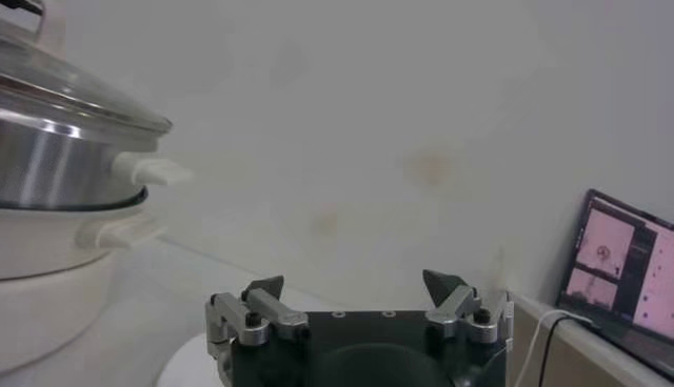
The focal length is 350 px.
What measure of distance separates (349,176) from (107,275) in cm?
42.5

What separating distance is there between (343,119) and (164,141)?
0.33 metres

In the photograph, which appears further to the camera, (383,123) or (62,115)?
(383,123)

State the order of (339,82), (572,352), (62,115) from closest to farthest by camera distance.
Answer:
(62,115) < (572,352) < (339,82)

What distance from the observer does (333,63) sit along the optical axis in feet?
2.08

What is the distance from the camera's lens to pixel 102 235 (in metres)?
0.28

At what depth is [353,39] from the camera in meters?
0.63

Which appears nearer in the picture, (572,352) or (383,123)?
(572,352)

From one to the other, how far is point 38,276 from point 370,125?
525mm

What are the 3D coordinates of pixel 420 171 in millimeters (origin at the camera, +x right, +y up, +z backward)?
(157, 54, -674)

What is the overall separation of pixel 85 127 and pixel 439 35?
1.952 ft

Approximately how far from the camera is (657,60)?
2.241 ft

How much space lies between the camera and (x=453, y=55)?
64.8cm

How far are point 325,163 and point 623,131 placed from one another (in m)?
0.61

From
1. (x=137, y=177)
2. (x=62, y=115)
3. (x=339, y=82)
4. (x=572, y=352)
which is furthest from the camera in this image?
(x=339, y=82)

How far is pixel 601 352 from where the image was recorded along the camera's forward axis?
1.575 feet

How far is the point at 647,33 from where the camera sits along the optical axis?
673 mm

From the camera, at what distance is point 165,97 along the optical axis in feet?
2.09

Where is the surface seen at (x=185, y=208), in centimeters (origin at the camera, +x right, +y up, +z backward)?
(-28.6, -1.6, -64.4)

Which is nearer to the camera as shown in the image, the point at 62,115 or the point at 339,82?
the point at 62,115

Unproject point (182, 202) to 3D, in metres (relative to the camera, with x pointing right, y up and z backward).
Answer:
(-0.291, -0.005, -0.642)

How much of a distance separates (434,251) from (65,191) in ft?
1.98

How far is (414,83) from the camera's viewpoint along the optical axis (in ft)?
2.13
